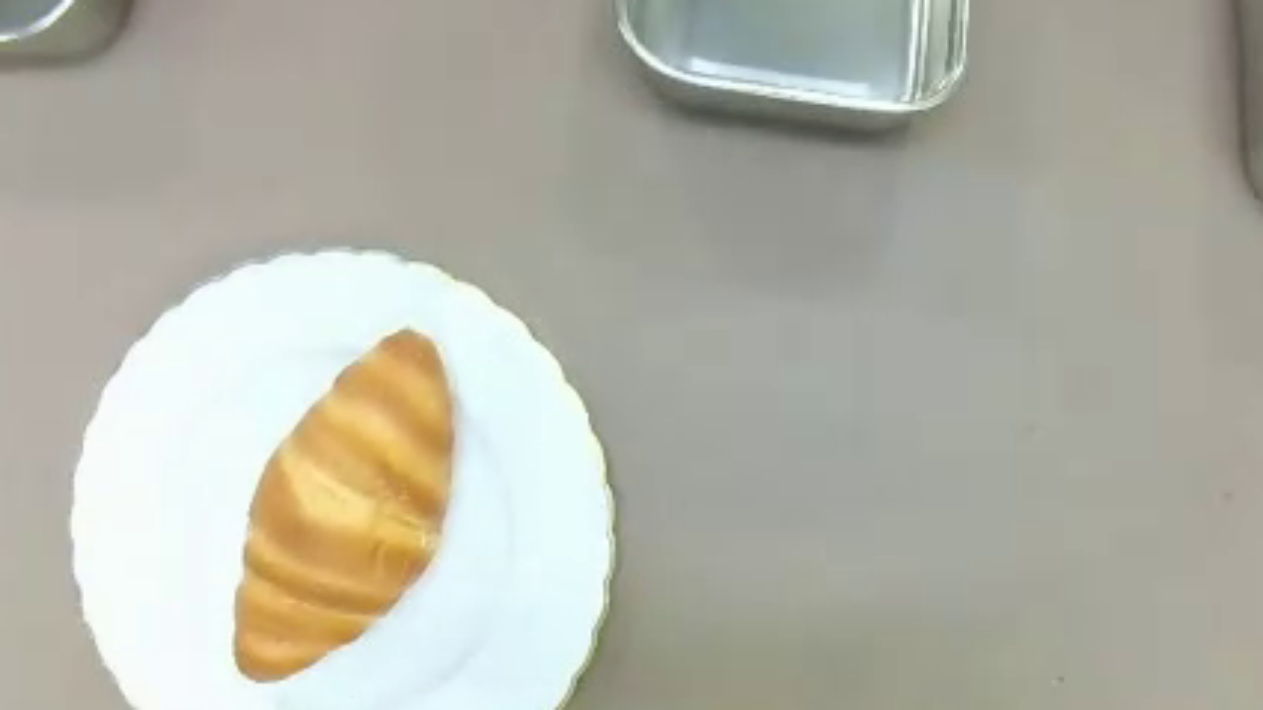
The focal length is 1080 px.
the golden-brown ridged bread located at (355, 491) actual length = 11 cm
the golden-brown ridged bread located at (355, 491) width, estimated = 7 cm
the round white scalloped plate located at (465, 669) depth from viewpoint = 41 cm
